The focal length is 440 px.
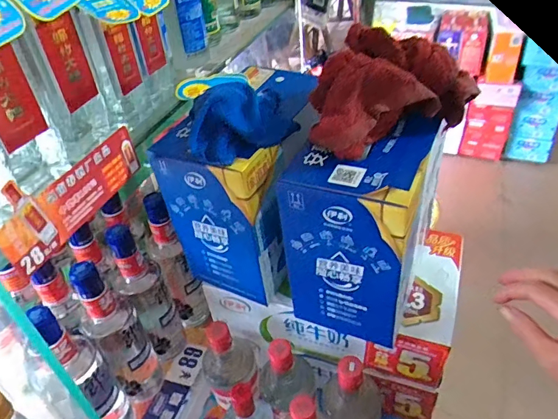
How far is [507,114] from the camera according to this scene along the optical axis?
6.624ft

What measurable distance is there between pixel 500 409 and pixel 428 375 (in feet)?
2.429

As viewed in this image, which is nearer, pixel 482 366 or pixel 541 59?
pixel 482 366

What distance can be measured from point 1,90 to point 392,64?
349mm

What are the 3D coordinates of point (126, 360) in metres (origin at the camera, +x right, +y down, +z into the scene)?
(-0.209, 0.207, 0.608)

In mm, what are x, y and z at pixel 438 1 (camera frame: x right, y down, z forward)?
(734, -959, 2050)

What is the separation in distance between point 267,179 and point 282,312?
0.691 ft

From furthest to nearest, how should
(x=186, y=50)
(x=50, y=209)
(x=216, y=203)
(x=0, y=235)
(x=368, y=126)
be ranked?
(x=186, y=50), (x=216, y=203), (x=368, y=126), (x=50, y=209), (x=0, y=235)

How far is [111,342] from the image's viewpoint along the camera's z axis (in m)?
0.604

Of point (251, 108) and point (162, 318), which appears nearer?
point (251, 108)

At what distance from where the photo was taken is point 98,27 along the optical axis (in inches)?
17.18

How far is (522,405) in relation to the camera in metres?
1.103

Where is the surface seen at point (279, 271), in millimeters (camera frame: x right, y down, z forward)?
(1, 83, 594)

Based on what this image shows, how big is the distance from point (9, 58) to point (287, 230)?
0.968 feet

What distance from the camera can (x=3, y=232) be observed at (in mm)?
362

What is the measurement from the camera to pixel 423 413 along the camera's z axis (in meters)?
0.648

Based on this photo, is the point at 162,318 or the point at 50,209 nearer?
the point at 50,209

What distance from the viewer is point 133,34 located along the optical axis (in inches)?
18.85

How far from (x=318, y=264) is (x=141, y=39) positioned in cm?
31.7

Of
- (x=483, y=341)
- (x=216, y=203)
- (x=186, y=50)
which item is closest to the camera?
(x=216, y=203)

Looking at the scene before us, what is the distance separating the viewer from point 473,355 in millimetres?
1086

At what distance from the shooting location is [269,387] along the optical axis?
1.968ft

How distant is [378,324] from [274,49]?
2.315 m
